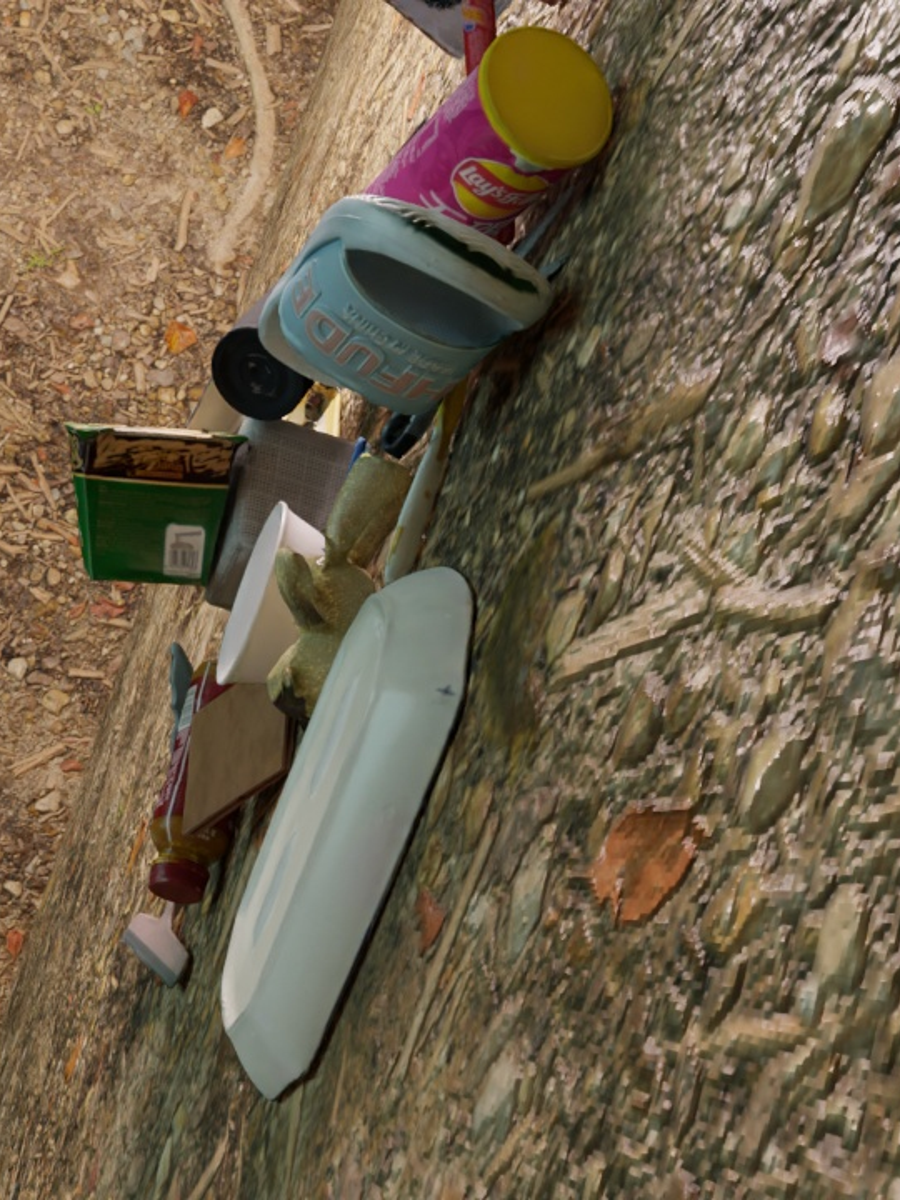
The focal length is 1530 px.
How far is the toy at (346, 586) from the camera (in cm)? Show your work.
Edge pixels: (402, 463), (275, 706)
Actual size ≈ 15.0 cm
Apparent size = sqrt((402 - 275)^2 + (706 - 463)^2) = 274 px
Depth = focal length * actual size / apparent size = 1530 * 15.0 / 274 = 83.8 cm
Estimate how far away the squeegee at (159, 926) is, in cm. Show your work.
Edge pixels: (172, 643), (168, 985)
Actual size ≈ 26.7 cm
Apparent size = sqrt((172 - 168)^2 + (985 - 643)^2) = 342 px
Depth = focal length * actual size / apparent size = 1530 * 26.7 / 342 = 119.4 cm
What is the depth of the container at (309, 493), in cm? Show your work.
Edge pixels: (268, 421), (225, 610)
Actual size ≈ 13.3 cm
Apparent size = sqrt((268 - 225)^2 + (610 - 421)^2) = 194 px
Depth = focal length * actual size / apparent size = 1530 * 13.3 / 194 = 104.9 cm
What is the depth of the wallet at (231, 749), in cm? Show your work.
Edge pixels: (232, 684), (231, 813)
Actual size ≈ 8.6 cm
Apparent size = sqrt((232 - 231)^2 + (813 - 684)^2) = 129 px
Depth = focal length * actual size / apparent size = 1530 * 8.6 / 129 = 102.0 cm
